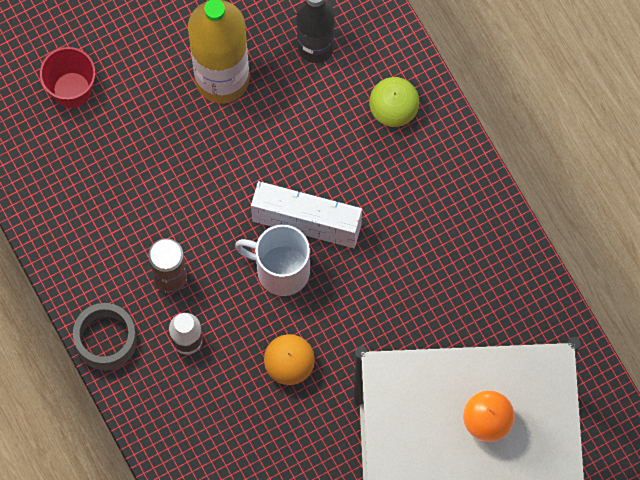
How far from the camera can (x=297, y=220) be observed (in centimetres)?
448.0

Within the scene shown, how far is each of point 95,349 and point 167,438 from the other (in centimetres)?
18.3

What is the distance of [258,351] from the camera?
4496 mm

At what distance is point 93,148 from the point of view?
4.591 metres

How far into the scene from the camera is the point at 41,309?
5.340m

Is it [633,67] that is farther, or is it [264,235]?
[633,67]

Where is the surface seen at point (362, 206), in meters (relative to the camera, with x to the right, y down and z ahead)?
(0.067, -0.053, 4.562)

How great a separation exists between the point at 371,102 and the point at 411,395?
598 mm

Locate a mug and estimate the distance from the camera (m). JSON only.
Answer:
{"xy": [280, 259], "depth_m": 4.533}

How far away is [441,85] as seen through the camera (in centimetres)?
461.8

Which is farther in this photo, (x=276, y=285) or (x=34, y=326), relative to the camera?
(x=34, y=326)

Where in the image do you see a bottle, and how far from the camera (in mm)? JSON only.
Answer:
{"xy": [219, 51], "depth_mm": 4385}

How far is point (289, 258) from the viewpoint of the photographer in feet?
14.875

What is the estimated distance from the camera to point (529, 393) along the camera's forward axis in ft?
13.645

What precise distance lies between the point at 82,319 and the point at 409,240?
0.531 meters

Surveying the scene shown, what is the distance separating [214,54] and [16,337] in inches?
43.95

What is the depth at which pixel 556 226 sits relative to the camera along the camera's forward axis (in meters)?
5.381

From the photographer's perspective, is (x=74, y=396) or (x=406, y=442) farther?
(x=74, y=396)

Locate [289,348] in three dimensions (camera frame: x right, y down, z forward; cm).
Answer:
(-4.7, 16.7, 442.3)
